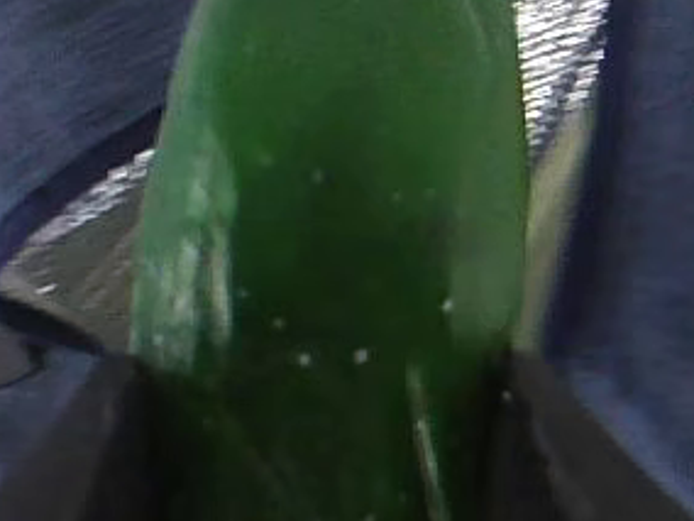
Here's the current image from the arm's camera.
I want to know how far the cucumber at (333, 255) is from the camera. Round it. 0.10 metres
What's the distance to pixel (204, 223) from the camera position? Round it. 0.10 metres
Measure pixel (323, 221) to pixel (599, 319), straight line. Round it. 0.09 metres
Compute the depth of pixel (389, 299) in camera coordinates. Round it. 0.10 metres
